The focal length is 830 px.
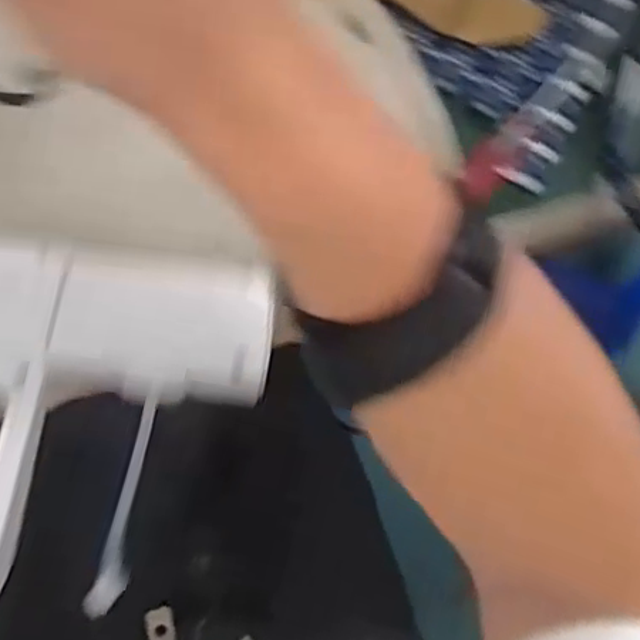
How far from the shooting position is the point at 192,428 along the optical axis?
63.0 cm

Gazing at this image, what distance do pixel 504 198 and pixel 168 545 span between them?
13.28 inches

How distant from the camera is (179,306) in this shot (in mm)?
440

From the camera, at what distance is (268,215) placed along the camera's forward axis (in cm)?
21.5

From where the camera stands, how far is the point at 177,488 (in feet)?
2.03

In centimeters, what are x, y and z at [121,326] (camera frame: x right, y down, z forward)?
(-10.2, 0.3, 42.4)

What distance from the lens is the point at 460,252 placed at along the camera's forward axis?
0.23 m

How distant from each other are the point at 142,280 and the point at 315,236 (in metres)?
0.23

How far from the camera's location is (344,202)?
0.726ft

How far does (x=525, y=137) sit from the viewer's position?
1.658 ft

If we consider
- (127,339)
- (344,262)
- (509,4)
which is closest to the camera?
(344,262)

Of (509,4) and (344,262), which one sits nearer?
(344,262)

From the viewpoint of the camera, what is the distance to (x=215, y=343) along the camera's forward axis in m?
0.45

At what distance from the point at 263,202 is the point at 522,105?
340 mm

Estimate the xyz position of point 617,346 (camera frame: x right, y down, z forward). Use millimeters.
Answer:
(412, 33, 1185)

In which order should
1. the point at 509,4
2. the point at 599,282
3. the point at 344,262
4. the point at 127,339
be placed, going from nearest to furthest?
the point at 344,262
the point at 127,339
the point at 509,4
the point at 599,282

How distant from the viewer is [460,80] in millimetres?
505

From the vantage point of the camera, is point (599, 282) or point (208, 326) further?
point (599, 282)

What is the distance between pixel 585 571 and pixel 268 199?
7.01 inches

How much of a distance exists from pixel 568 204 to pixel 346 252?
312 mm

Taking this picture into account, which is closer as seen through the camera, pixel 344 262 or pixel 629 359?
pixel 344 262

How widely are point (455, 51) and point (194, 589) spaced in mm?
406

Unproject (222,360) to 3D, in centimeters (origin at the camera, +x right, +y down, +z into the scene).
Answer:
(-5.2, 2.1, 44.3)
